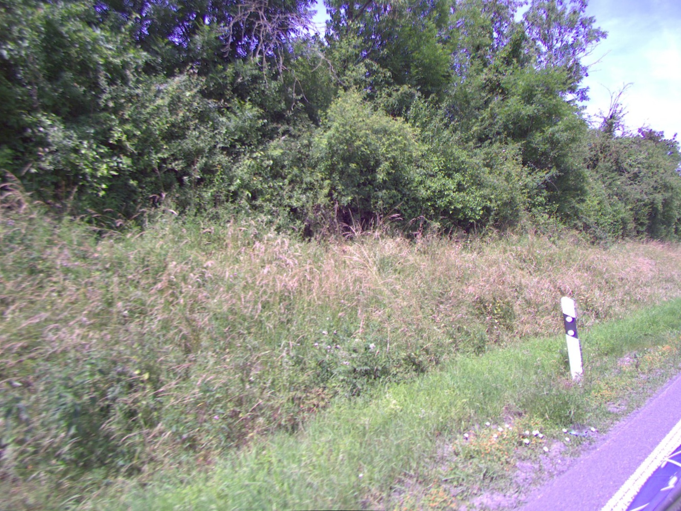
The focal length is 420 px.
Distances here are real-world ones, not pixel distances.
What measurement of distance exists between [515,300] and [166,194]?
6.21 m

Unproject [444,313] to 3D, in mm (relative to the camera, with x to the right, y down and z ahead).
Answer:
(1605, 863, 6549)

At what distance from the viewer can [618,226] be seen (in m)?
20.8

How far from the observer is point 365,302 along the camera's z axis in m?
6.18

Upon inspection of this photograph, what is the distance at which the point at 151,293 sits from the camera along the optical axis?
14.5 feet

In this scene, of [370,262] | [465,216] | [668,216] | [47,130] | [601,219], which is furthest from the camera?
[668,216]

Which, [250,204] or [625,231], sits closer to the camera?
[250,204]

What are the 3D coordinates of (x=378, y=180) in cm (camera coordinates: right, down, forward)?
(83, -158, 922)

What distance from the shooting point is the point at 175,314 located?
492 cm

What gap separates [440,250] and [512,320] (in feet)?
7.26

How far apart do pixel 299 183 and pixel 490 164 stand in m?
8.83

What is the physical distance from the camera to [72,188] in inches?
220

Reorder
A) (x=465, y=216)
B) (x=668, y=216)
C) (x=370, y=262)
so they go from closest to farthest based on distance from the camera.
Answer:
(x=370, y=262) → (x=465, y=216) → (x=668, y=216)

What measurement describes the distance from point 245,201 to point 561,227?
1118 centimetres

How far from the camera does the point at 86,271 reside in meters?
4.57

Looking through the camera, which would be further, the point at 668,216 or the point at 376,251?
the point at 668,216

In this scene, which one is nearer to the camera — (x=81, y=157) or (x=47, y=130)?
(x=47, y=130)

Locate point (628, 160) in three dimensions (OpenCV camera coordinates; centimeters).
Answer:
(1638, -519, 2401)

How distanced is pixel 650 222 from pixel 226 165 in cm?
2686

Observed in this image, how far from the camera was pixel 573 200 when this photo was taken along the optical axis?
614 inches

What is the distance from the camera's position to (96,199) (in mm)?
5726

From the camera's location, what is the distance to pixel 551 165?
15.4 m

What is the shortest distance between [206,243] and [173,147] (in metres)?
1.53
